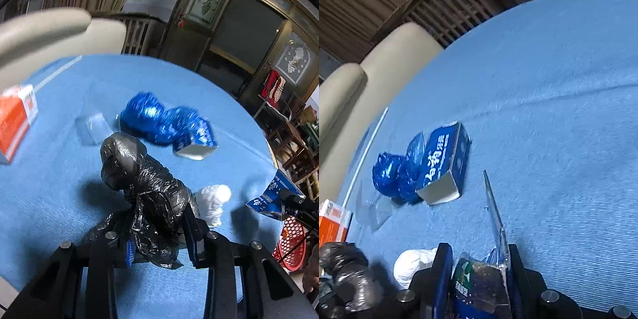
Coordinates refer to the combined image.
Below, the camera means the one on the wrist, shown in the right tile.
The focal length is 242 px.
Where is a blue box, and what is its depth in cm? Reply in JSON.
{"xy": [445, 160], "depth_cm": 25.4}
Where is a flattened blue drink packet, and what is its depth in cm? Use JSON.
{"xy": [478, 297], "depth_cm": 9.3}
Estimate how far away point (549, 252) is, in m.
0.164
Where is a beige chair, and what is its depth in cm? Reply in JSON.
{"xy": [321, 128], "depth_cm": 62.2}
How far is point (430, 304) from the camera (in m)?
0.074
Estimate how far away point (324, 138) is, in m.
0.641
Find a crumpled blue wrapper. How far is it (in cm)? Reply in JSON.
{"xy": [391, 176], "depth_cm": 30.6}
